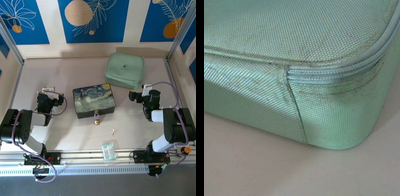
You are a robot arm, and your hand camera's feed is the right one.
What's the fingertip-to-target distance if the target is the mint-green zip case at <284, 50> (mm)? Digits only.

85

